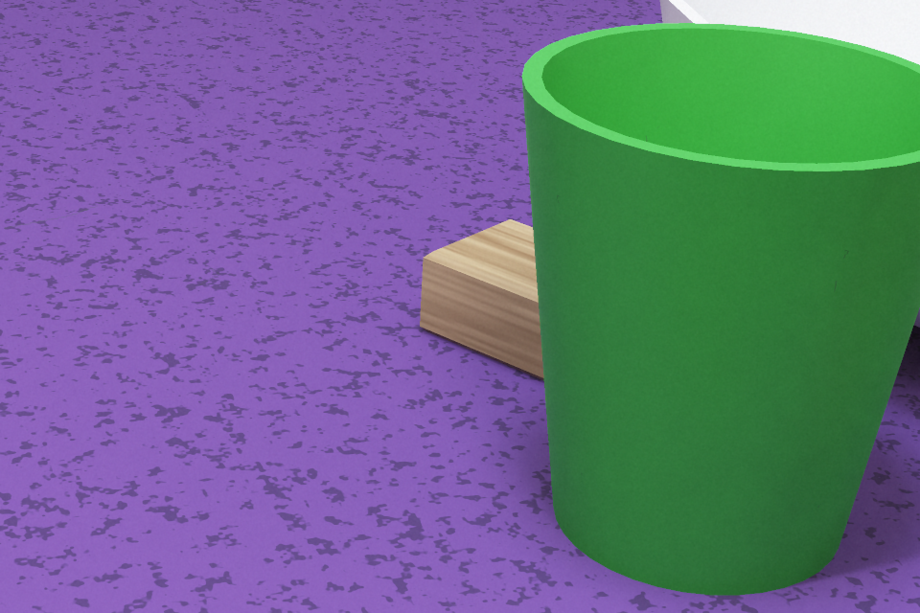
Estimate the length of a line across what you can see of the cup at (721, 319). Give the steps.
Real size ≈ 9.4 cm
Edge pixels: (721, 24), (721, 594)
Apparent size = 594 - 24 = 570 px
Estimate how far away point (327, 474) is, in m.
0.322
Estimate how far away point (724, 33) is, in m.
0.313
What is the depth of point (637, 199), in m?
0.262
